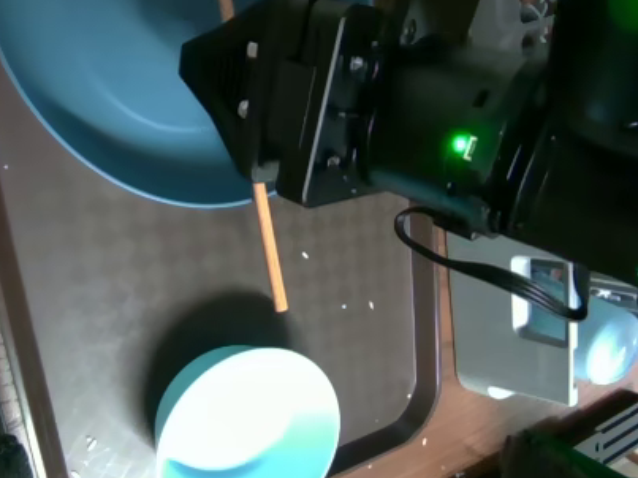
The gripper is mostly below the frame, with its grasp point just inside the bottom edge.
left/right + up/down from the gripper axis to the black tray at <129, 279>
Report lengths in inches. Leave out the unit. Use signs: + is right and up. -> [-3.0, -2.4]
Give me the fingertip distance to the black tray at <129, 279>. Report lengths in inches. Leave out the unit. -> 8.8
